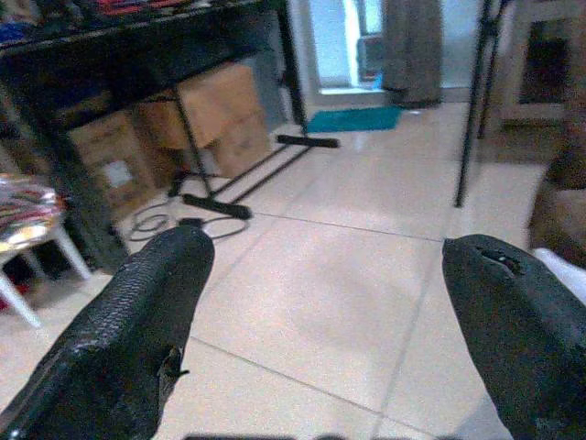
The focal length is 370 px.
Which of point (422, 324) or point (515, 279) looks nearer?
point (515, 279)

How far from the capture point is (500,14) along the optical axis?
1.002 metres

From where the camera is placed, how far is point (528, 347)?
66mm

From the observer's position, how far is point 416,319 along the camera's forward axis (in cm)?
86.0

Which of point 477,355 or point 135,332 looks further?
point 477,355

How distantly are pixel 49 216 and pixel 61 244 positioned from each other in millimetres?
130

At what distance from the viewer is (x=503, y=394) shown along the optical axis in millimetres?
76

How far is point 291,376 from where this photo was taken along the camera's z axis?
80.1 centimetres

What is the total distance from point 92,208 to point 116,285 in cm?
120.6

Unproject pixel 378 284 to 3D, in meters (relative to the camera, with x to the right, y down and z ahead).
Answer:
(0.206, 0.161, 0.963)

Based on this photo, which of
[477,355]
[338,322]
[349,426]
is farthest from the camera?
[338,322]

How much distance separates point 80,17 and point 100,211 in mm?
645

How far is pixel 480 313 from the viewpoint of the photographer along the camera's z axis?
0.264 ft

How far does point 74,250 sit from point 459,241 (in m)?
1.296

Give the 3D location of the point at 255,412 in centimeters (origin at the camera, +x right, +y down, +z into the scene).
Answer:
(-9.0, 38.4, 74.9)

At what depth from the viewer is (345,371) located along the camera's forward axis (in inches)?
30.97

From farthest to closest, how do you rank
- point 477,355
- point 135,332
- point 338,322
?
point 338,322
point 477,355
point 135,332

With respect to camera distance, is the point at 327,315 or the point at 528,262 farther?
the point at 327,315

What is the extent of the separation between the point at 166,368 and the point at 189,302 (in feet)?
0.052

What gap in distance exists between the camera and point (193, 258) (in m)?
0.083

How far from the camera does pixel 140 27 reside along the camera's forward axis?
1111 mm

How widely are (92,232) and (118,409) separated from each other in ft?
4.002

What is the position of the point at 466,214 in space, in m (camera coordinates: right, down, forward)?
(0.512, -0.024, 1.130)
